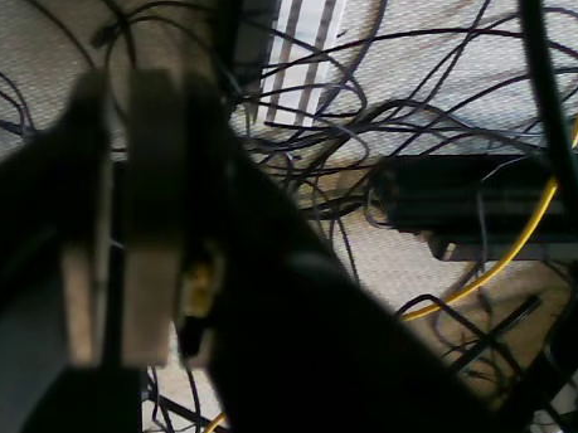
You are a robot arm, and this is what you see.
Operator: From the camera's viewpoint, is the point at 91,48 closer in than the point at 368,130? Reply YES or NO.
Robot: YES
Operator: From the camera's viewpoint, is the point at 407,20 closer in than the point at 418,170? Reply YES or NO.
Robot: YES
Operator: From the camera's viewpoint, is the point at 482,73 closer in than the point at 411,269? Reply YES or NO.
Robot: YES
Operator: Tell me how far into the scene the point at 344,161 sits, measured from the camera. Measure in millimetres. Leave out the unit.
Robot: 870
